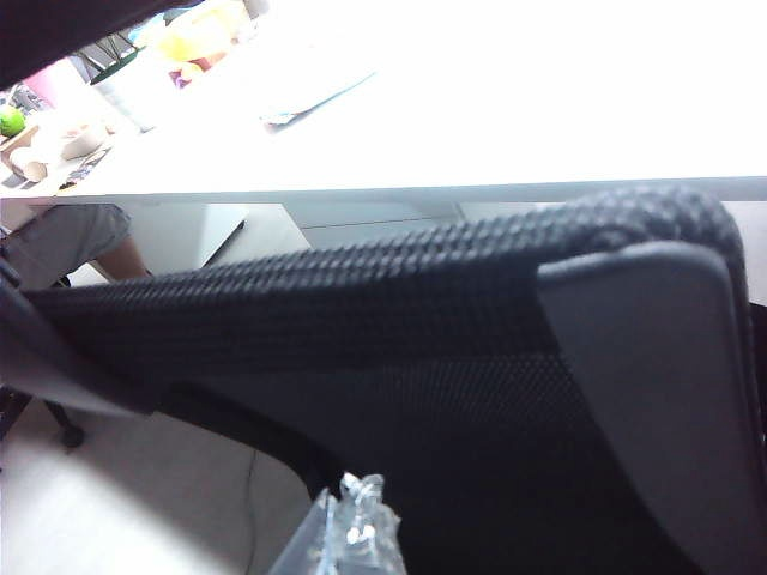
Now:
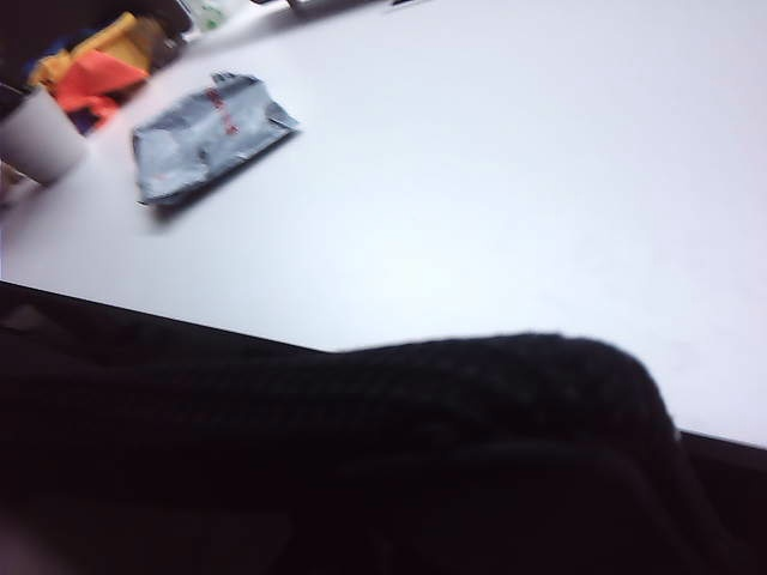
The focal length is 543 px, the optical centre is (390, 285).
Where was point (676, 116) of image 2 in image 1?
[681, 29]
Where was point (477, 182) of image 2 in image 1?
[533, 80]
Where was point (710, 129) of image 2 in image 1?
[704, 33]
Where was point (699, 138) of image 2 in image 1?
[696, 39]
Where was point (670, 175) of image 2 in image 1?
[676, 60]
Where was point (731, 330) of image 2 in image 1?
[712, 130]
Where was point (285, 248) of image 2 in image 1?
[376, 137]
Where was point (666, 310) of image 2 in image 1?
[671, 127]
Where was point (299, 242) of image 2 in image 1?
[387, 133]
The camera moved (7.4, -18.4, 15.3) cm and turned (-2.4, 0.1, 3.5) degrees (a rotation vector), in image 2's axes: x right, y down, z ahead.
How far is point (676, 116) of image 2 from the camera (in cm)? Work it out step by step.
In image 1: (681, 29)
Lens distortion: small
Without the rotation = (681, 29) rotated by (2.4, -0.1, -3.5) degrees = (669, -17)
Parallax in y = -17 - 116 = -133 px
Pixels from centre = -17 - 285 = -302 px
Depth = (focal length · move down - pixels from centre · move ahead) / parallax = (543 · (-18.4) - (-302) · 15.3) / (-133) = (-9991.2 - (-4620.6)) / (-133) = -5370.6 / (-133) = 40.4 cm
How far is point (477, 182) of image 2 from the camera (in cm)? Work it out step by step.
In image 1: (533, 80)
Lens distortion: small
Without the rotation = (533, 80) rotated by (2.4, -0.1, -3.5) degrees = (521, 45)
Parallax in y = 45 - 182 = -137 px
Pixels from centre = 45 - 285 = -240 px
Depth = (focal length · move down - pixels from centre · move ahead) / parallax = (543 · (-18.4) - (-240) · 15.3) / (-137) = (-9991.2 - (-3672)) / (-137) = -6319.2 / (-137) = 46.1 cm
